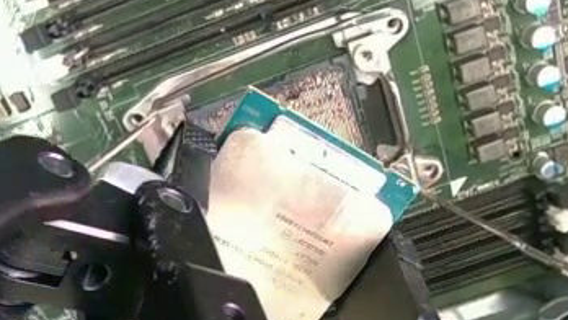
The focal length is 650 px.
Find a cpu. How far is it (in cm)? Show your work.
Location: (296, 227)
Edges: (212, 159), (358, 271)
Apparent size = √((358 - 212)² + (271 - 159)²) = 184 px
True size ≈ 4.3 cm
Depth = focal length × true size / apparent size = 650 × 4.3 / 184 = 15.2 cm
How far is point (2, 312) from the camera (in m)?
0.102
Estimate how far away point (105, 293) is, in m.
0.111
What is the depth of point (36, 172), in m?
0.102
